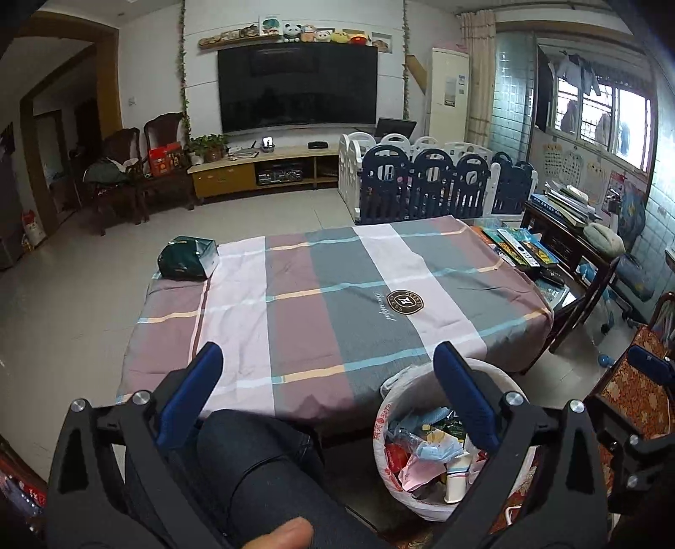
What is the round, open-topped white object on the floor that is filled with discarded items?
A waste bin
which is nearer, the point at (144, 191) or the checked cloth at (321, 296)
checked cloth at (321, 296)
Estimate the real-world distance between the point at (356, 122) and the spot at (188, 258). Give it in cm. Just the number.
261
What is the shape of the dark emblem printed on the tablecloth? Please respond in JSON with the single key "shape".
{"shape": "circle"}
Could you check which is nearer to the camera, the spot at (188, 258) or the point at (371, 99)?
spot at (188, 258)
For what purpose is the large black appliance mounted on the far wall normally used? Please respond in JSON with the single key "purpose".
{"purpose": "watching television programmes and videos"}
